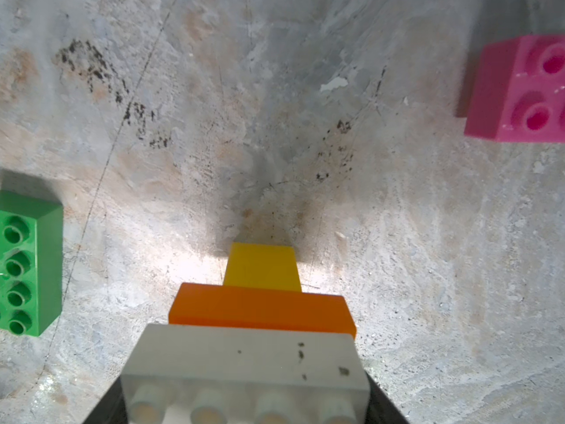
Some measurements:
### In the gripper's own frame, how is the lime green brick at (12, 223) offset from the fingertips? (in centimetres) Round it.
Using the gripper's own axes, the move from the fingertips to the lime green brick at (12, 223) is 10 centimetres to the left, 3 centimetres up and 5 centimetres forward.

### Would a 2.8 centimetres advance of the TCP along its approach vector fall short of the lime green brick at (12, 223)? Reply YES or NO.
YES

